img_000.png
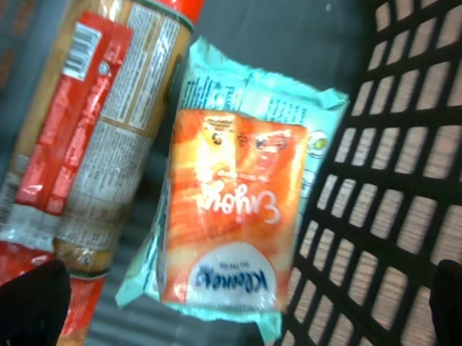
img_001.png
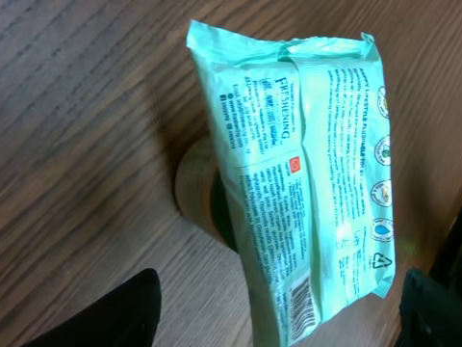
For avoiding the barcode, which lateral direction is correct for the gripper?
left
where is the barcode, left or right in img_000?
left
